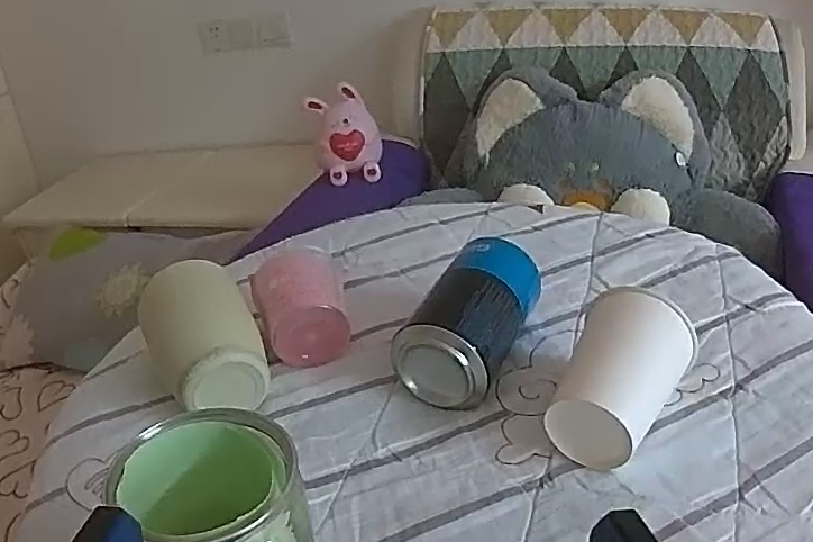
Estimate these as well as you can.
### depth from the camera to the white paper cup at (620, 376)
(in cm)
I'd estimate 34.4 centimetres.

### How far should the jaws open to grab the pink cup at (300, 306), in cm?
5.9 centimetres, roughly.

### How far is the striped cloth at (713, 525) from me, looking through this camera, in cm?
Looks like 31.0 centimetres.

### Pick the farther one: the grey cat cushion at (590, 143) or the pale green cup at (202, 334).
The grey cat cushion lies farther out.

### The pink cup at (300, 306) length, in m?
I'd put the pink cup at (300, 306) at 0.085 metres.

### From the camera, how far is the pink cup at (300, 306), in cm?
It's roughly 46.2 centimetres from the lens.

